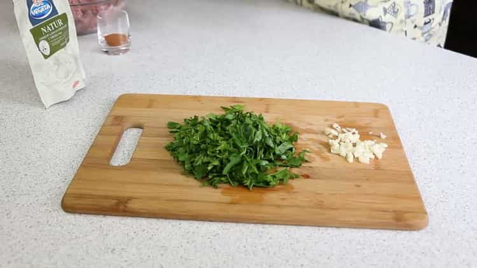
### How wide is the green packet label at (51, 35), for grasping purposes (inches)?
2.4 in

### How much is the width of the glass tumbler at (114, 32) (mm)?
50 mm

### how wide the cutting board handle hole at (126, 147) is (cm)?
2.2 cm

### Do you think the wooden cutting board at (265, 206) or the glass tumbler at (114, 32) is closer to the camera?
the wooden cutting board

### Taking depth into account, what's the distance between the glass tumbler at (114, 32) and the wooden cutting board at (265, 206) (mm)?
514 mm

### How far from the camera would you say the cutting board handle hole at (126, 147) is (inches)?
39.6 in

